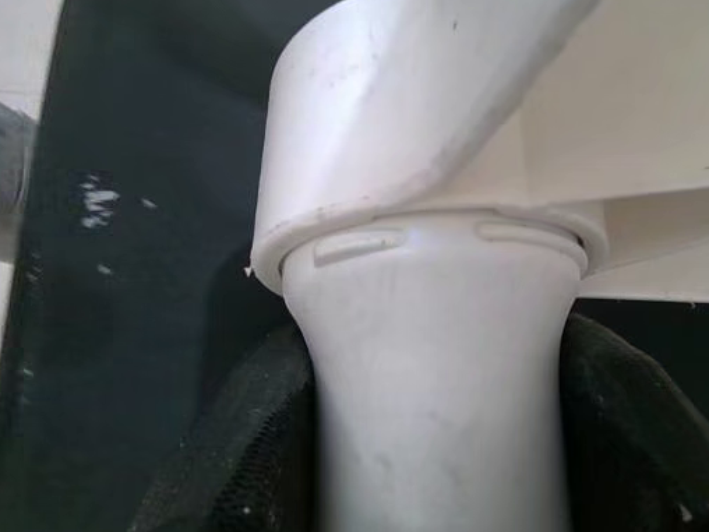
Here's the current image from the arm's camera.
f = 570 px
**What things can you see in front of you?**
I can see a white object with a tube-like part and flat pieces, a dark surface with white flecks, and my dark gripper fingers.

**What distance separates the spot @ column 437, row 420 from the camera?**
Roughly 6.8 cm.

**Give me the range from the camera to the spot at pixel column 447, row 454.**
Roughly 6.8 cm from the viewpoint.

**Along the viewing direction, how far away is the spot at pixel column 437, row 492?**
I'd say 6.7 cm.

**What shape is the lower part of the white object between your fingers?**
It is a rounded tube that flares out wider towards its top.

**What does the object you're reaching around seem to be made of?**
Smooth, hard plastic

